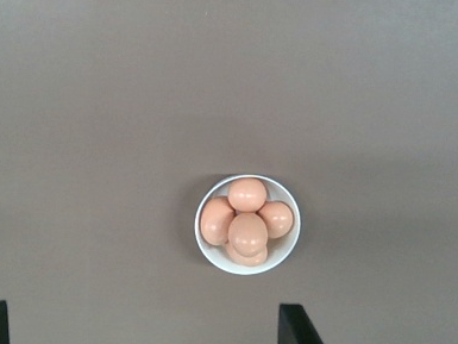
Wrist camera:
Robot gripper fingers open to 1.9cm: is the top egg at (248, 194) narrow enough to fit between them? no
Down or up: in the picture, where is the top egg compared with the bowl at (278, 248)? up
